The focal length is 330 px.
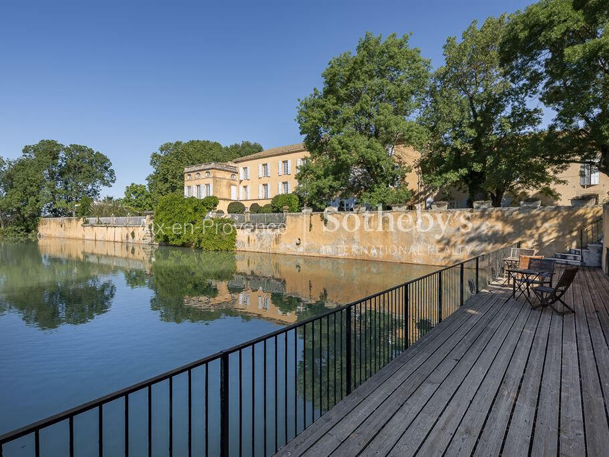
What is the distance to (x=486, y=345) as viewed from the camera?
4.69m

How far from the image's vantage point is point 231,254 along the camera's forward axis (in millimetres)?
26031

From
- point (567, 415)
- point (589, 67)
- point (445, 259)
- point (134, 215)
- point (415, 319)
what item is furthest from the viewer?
point (134, 215)

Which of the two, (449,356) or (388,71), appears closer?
(449,356)

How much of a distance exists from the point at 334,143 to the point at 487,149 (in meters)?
8.40

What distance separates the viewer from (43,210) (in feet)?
172

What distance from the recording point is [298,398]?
5.23 m

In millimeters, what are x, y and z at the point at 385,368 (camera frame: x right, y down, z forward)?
(991, 1709, 4039)

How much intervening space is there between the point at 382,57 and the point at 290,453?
2215cm

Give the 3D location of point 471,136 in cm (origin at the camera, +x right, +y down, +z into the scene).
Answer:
(921, -508, 1828)

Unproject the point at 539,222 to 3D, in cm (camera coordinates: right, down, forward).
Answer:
(1114, -30, 1570)

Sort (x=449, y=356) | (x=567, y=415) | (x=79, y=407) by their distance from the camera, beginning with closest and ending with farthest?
1. (x=79, y=407)
2. (x=567, y=415)
3. (x=449, y=356)

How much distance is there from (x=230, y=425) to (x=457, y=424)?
10.4 ft

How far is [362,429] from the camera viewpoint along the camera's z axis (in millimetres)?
2830

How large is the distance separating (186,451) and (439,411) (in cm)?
309

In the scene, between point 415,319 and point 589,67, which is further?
point 589,67

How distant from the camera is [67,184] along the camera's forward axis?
50906mm

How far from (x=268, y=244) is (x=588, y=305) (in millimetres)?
21641

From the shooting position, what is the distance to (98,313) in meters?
9.97

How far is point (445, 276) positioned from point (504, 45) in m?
11.0

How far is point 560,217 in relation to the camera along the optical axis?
15180mm

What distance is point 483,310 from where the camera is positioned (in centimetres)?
645

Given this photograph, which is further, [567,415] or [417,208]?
[417,208]
